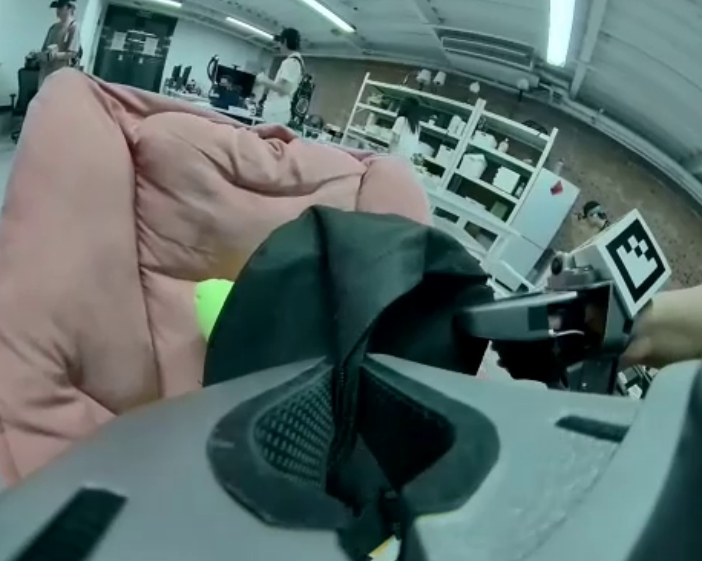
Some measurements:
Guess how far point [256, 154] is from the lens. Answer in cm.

26.7

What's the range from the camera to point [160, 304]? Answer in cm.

24.5

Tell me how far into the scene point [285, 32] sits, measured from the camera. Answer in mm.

1370

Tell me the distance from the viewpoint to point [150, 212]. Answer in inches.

8.4

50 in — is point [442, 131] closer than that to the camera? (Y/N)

N

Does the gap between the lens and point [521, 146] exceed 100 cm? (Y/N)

Y

